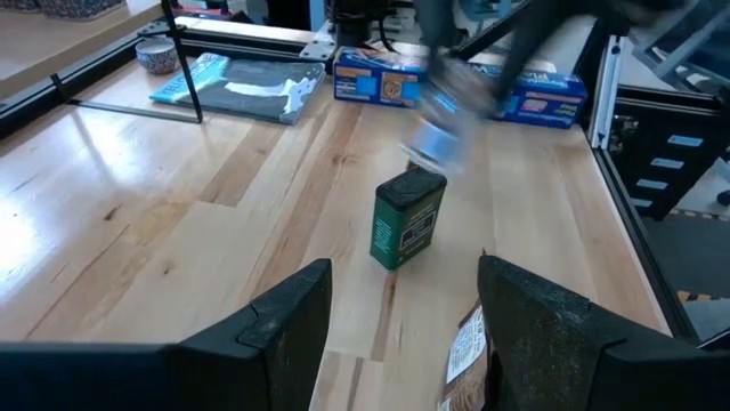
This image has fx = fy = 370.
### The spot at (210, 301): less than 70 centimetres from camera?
Yep.

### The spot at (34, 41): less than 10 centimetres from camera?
Nope.

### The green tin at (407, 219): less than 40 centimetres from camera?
Yep.

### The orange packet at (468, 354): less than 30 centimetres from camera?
Yep.

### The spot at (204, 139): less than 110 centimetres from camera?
Yep.

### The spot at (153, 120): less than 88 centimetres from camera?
Yep.

